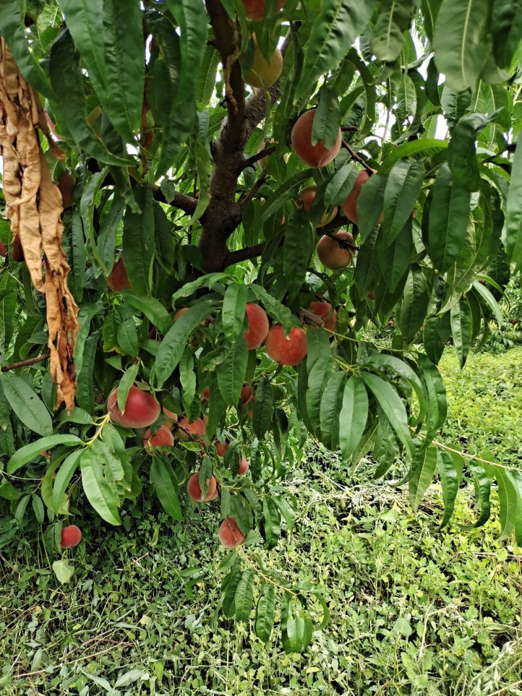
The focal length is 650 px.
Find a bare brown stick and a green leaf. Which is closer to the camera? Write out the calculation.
Bare brown stick: pixel (244, 254), depth ≈ 111.3 cm
Green leaf: pixel (76, 101), depth ≈ 61.4 cm
Comparison: 61.4 < 111.3
Closer: green leaf
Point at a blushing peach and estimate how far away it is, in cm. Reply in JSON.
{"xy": [305, 142], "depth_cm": 85.8}
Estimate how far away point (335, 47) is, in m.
0.517
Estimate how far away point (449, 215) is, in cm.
66.9
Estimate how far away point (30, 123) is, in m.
0.701
